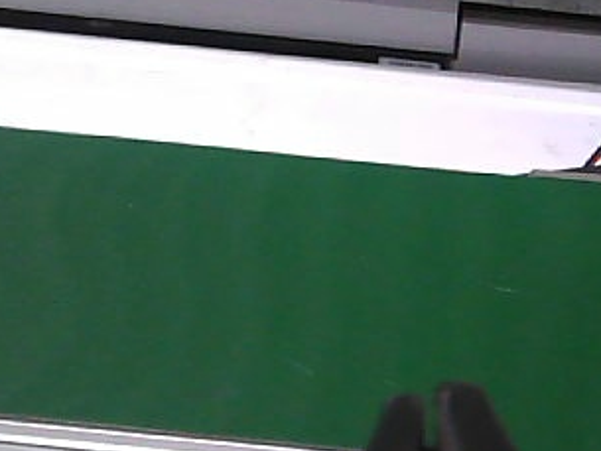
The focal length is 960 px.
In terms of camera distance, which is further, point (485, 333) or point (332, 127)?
point (332, 127)

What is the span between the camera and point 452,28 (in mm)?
557

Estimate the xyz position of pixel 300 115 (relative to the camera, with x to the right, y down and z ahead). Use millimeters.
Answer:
(0, -61, 537)

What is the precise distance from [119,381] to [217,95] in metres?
0.253

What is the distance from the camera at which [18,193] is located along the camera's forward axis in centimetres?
40.3

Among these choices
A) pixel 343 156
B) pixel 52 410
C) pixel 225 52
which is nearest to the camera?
pixel 52 410

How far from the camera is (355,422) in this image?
0.318 m

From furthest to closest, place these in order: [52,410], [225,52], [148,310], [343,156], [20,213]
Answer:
[225,52]
[343,156]
[20,213]
[148,310]
[52,410]

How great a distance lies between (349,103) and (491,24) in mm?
96

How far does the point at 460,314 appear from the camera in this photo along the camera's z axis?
0.349 meters

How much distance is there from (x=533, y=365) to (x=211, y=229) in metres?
0.136

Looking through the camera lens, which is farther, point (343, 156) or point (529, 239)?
point (343, 156)

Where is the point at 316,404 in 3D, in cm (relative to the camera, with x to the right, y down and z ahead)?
(0.5, 5.9, 32.3)

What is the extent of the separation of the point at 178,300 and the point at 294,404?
0.063 meters

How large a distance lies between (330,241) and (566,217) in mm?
96

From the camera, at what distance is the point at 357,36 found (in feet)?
1.886

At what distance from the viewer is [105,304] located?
14.12 inches

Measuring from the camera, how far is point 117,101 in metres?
0.550

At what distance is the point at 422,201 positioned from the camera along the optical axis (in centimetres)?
39.2

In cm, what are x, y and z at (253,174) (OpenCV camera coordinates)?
(-1.9, -2.1, 40.8)

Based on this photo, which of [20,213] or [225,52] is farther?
[225,52]

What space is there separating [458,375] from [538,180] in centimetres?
10.9

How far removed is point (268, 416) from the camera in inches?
12.64
